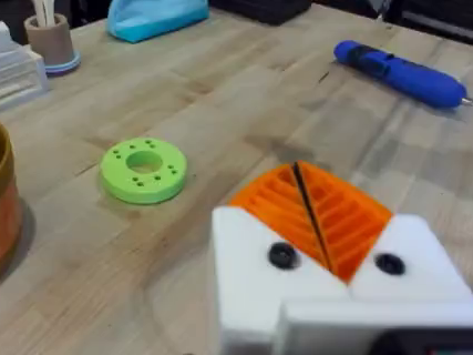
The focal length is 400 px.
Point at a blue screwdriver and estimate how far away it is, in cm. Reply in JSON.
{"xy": [429, 84], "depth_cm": 56.3}
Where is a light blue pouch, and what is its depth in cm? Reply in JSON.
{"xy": [160, 1], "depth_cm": 71.0}
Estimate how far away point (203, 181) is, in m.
0.427
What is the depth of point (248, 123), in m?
0.518
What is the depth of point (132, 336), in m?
0.292
